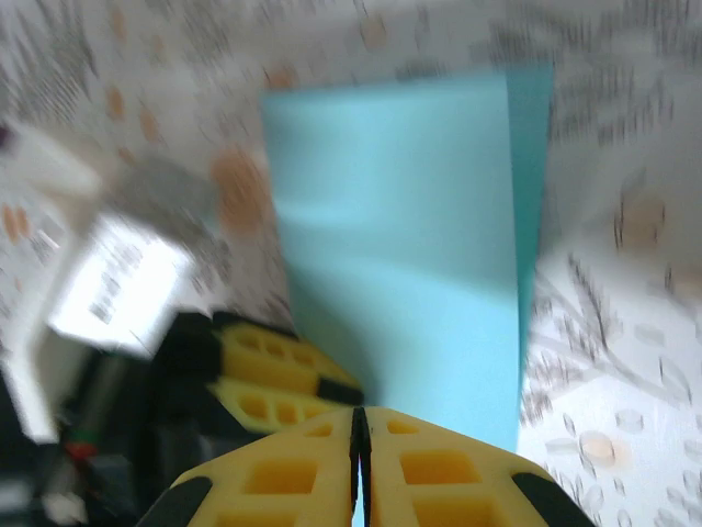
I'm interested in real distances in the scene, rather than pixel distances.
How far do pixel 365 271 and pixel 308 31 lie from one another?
0.300 ft

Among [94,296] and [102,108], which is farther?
[102,108]

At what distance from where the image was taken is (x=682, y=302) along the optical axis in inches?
4.18

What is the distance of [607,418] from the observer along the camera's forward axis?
12.3cm

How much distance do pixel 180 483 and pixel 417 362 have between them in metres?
0.108

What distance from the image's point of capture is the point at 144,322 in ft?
0.366

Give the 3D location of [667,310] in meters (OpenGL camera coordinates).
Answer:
(0.080, -0.012, -0.109)

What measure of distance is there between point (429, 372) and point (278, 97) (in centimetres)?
12.3

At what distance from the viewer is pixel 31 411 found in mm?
114

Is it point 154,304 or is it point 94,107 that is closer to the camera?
point 154,304

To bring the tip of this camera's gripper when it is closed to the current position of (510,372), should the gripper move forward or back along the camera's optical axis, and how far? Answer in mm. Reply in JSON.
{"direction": "forward", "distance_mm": 44}

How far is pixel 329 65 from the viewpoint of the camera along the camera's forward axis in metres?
0.155

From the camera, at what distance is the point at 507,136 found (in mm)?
122

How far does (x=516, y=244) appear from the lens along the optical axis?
12.8 cm

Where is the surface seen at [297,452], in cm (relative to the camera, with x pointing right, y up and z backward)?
(-0.9, -3.1, -7.0)

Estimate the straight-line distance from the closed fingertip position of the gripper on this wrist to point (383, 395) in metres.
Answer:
0.081

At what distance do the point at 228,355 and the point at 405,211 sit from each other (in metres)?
0.081

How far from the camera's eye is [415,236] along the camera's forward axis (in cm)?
14.5

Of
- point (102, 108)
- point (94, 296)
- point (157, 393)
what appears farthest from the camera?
point (102, 108)

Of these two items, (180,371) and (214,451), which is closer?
(214,451)

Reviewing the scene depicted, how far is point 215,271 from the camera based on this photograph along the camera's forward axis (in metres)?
0.225

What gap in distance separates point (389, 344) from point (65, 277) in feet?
0.351

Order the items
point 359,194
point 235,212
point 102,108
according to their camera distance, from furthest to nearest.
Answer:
point 102,108, point 235,212, point 359,194

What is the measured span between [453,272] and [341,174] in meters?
0.053

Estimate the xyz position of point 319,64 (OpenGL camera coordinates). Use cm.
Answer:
(-1.3, 7.4, -15.8)

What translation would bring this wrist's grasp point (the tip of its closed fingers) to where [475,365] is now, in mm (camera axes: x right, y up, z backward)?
(40, 1, -51)

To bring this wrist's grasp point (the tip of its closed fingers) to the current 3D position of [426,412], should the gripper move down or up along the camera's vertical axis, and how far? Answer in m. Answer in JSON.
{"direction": "down", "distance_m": 0.020}
